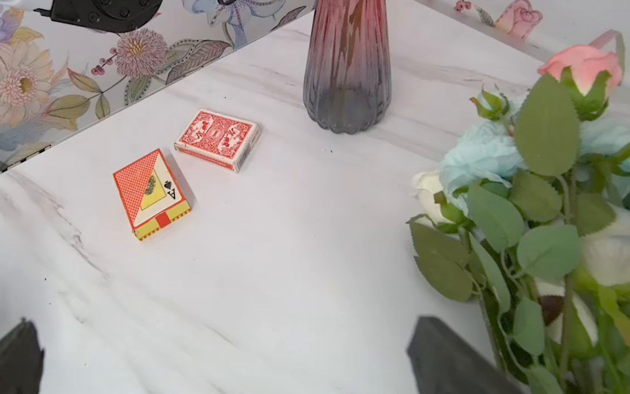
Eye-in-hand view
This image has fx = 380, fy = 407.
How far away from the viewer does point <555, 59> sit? That's 37.7 centimeters.
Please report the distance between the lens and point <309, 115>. It's about 48.3 centimeters away.
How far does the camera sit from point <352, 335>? Somewhere near 35.8 centimeters.
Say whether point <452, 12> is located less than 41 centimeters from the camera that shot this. No.
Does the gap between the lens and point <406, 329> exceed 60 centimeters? No.
